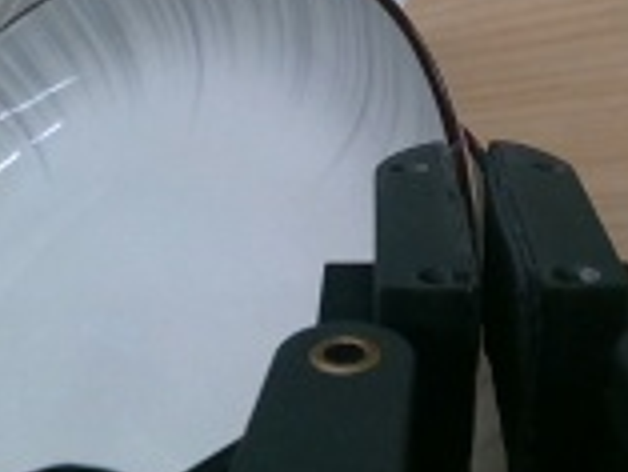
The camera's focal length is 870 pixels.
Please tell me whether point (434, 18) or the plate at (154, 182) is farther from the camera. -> Point (434, 18).
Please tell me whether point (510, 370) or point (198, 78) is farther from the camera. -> Point (198, 78).
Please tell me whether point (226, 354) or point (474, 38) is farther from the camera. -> Point (474, 38).
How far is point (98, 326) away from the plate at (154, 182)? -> About 3.2 cm.
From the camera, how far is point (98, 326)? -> About 18.5 cm.
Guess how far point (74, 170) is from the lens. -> About 20.0 cm.
